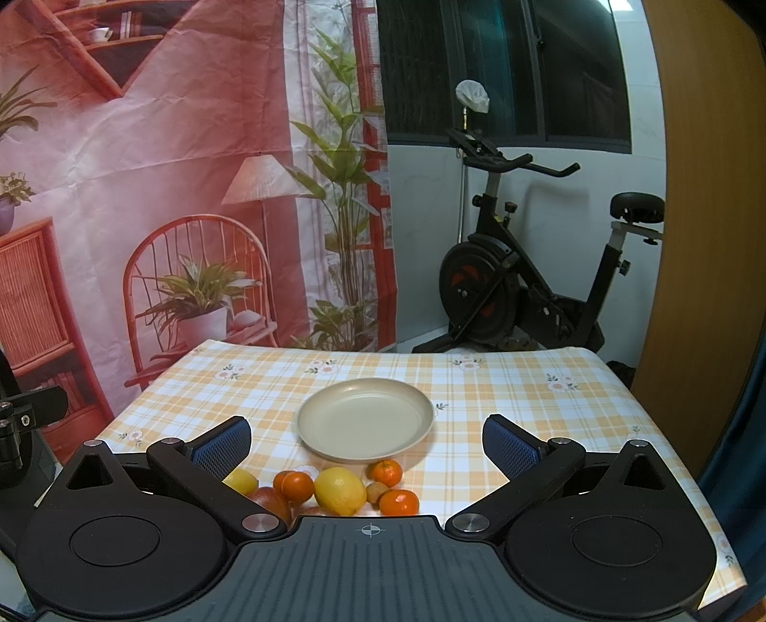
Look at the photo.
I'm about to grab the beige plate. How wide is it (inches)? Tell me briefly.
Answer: Approximately 7.7 inches.
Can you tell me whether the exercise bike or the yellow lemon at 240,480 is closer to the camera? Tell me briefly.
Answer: It's the yellow lemon.
